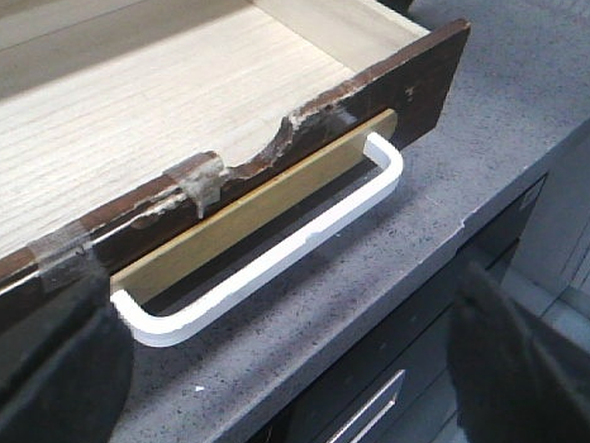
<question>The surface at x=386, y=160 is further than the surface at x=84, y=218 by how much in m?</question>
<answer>about 0.092 metres</answer>
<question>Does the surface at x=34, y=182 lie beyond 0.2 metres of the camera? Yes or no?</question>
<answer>yes</answer>
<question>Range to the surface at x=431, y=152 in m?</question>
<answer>about 0.546 metres</answer>
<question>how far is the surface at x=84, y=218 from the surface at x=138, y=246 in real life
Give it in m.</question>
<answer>about 0.027 metres</answer>
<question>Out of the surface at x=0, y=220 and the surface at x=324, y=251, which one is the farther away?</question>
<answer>the surface at x=324, y=251</answer>
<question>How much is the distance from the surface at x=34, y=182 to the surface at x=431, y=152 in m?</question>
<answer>about 0.337 metres</answer>
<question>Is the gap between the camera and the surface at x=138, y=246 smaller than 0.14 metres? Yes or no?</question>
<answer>no</answer>
